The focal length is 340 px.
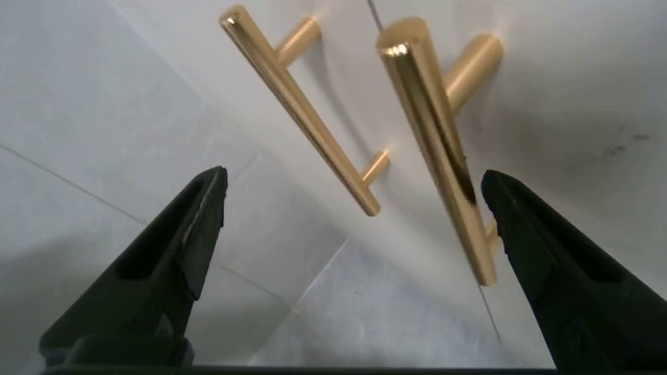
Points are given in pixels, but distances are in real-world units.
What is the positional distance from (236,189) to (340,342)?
1.363ft

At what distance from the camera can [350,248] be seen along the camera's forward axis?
85.1cm

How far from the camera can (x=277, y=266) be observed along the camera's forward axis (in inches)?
29.40

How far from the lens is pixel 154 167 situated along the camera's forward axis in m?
0.51

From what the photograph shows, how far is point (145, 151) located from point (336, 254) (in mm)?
508

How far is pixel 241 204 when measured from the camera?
0.63 metres

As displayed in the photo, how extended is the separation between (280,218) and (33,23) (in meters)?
0.47

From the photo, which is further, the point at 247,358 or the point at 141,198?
the point at 247,358

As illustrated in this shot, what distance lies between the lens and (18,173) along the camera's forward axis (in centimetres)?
41.3

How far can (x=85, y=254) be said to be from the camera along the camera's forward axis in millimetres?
496

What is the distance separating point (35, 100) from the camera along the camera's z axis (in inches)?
15.21

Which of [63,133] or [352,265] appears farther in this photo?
[352,265]

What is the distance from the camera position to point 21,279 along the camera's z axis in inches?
18.10

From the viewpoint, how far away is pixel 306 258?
0.80 metres

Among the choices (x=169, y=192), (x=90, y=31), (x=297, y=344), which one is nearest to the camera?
(x=90, y=31)

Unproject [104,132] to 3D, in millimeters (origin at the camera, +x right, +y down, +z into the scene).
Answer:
(-300, -73, 447)

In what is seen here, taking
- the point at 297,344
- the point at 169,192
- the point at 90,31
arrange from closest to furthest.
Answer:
the point at 90,31 < the point at 169,192 < the point at 297,344

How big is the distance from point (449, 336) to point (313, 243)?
0.34m

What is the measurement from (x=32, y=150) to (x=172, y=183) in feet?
0.56

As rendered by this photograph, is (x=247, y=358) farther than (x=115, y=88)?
Yes

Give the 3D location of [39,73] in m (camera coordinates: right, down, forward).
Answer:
(-0.326, -0.128, 0.376)

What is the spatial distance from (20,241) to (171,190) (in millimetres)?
193

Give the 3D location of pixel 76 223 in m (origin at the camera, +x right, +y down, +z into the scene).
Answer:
(-0.357, 0.050, 0.473)
